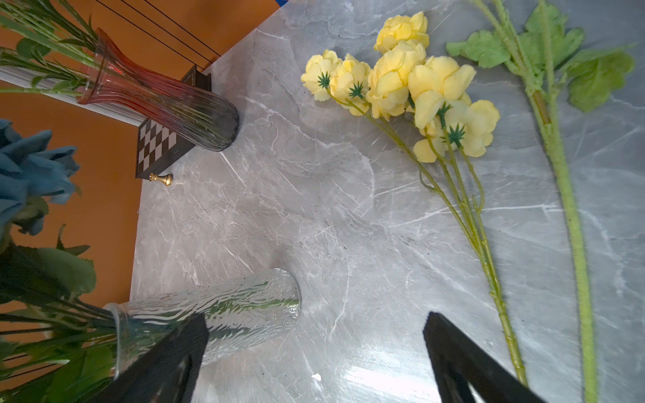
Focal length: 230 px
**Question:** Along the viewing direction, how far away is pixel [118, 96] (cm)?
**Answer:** 33.1 centimetres

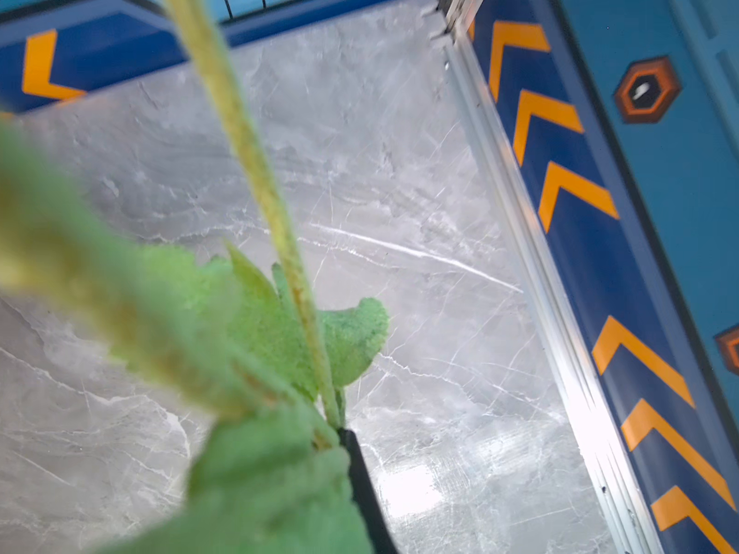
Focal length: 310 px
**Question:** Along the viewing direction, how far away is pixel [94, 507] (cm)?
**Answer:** 26.9 centimetres

